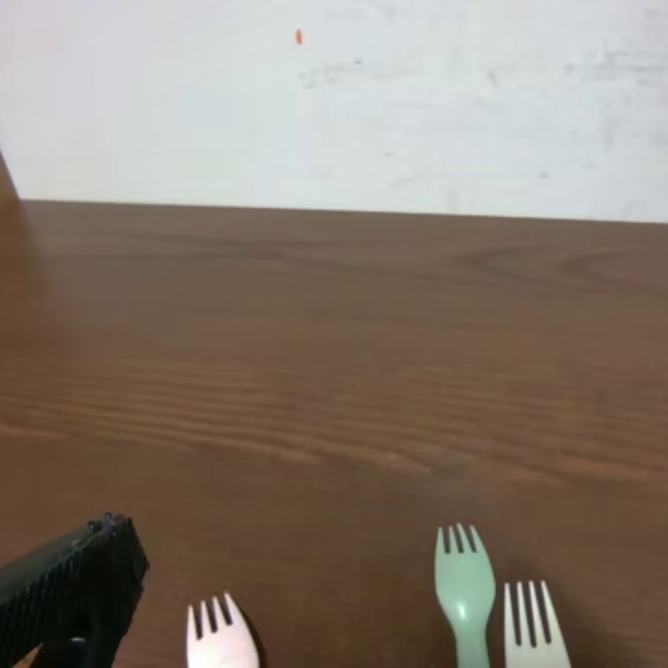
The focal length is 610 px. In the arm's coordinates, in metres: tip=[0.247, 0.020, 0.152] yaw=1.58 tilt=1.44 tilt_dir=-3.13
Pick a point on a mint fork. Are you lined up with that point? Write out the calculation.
Mint fork: pixel (462, 563)
Spot straight below the gripper: below the picture
Offset right in the picture ≈ 0.019 m
Offset up in the picture ≈ 0.109 m
Picture right, in the arm's axes = (cos(yaw), sin(yaw)) = (cos(1.58), sin(1.58)) = (-0.009, 1.000)
Picture up, in the arm's axes = (-sin(yaw), cos(yaw)) = (-1.000, -0.009)
Move = offset right × picture right + offset up × picture up = 0.019 × (-0.009, 1.000) + 0.109 × (-1.000, -0.009) = (-0.109, 0.018) m
Goal = tip + move = (0.247, 0.020) + (-0.109, 0.018) = (0.138, 0.038) m
Length of the move = √((-0.109)² + 0.018²) = 0.110 m
Lined up (within 0.02 m)? 0.110 ≥ 0.02, so no
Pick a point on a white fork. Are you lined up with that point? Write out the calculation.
White fork: pixel (212, 633)
Spot straight below the gripper: below the picture
Offset right in the picture ≈ -0.085 m
Offset up in the picture ≈ 0.078 m
Picture right, in the arm's axes = (cos(yaw), sin(yaw)) = (cos(1.58), sin(1.58)) = (-0.009, 1.000)
Picture up, in the arm's axes = (-sin(yaw), cos(yaw)) = (-1.000, -0.009)
Move = offset right × picture right + offset up × picture up = -0.085 × (-0.009, 1.000) + 0.078 × (-1.000, -0.009) = (-0.077, -0.086) m
Goal = tip + move = (0.247, 0.020) + (-0.077, -0.086) = (0.170, -0.066) m
Length of the move = √((-0.077)² + (-0.086)²) = 0.115 m
Lined up (within 0.02 m)? 0.115 ≥ 0.02, so no
